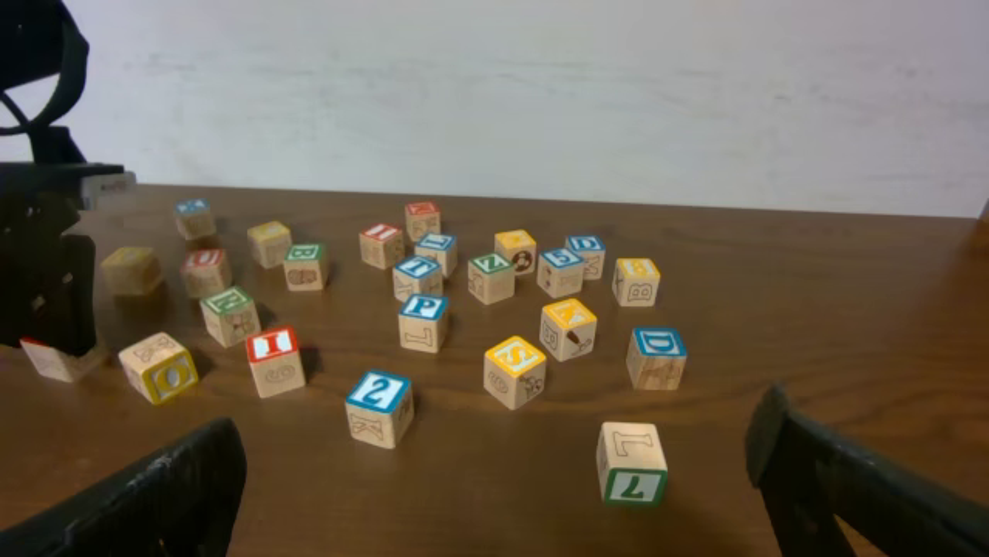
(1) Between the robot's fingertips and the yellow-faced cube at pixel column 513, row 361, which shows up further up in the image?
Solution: The yellow-faced cube at pixel column 513, row 361
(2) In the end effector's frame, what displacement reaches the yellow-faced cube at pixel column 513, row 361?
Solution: 1.4 centimeters right, 10.6 centimeters down and 19.0 centimeters forward
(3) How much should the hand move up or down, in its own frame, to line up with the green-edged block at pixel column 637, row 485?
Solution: 13.1 centimeters down
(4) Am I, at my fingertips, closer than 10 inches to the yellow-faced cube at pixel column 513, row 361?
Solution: Yes
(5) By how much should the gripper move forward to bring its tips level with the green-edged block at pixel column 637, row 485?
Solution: 11.6 centimeters
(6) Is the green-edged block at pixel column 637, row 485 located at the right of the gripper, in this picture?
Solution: Yes
